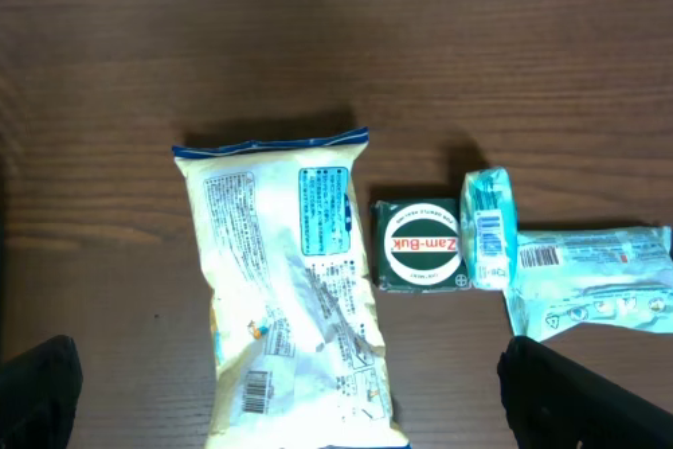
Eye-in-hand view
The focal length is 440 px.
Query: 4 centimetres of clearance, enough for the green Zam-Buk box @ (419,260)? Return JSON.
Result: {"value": false}
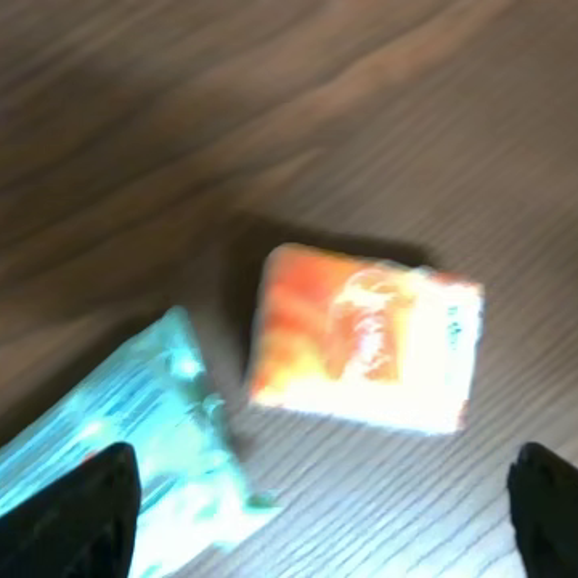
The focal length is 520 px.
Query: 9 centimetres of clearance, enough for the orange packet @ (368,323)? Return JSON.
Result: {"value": true}
